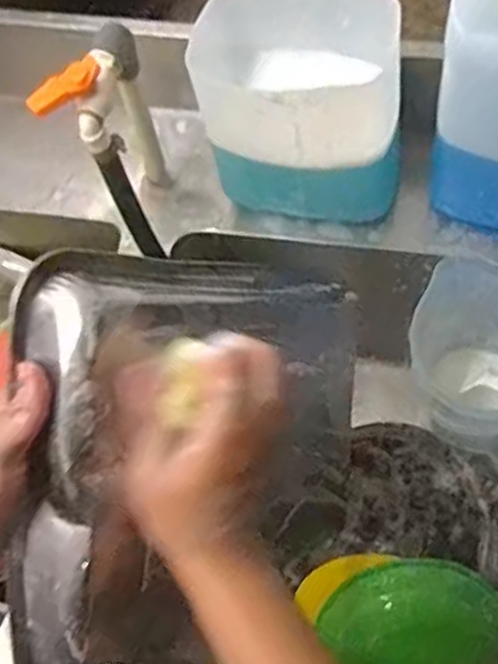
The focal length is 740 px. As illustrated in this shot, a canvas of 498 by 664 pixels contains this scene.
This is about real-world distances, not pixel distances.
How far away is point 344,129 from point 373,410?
463 mm

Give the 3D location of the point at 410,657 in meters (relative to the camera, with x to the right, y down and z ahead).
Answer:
(0.178, 0.360, 0.778)

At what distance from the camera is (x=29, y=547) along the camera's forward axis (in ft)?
1.484

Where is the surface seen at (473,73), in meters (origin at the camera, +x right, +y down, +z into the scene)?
(0.189, -0.214, 0.619)

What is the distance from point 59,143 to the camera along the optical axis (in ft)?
2.976

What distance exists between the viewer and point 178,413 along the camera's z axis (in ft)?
1.448

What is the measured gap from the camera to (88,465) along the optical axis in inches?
17.69

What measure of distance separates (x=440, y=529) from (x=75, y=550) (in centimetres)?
47.6

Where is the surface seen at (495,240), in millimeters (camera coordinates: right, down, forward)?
(265, -96, 777)

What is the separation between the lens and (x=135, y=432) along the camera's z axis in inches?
17.40

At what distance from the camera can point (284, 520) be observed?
616 mm

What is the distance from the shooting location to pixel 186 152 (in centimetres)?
89.4

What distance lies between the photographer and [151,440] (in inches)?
17.36

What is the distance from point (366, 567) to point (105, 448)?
43.2 cm

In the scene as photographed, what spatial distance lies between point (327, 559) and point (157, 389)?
455 millimetres

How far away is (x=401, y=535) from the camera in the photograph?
79.8 centimetres

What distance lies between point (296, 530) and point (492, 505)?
32.2 centimetres

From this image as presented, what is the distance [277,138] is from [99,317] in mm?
324

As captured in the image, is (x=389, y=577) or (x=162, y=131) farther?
(x=162, y=131)
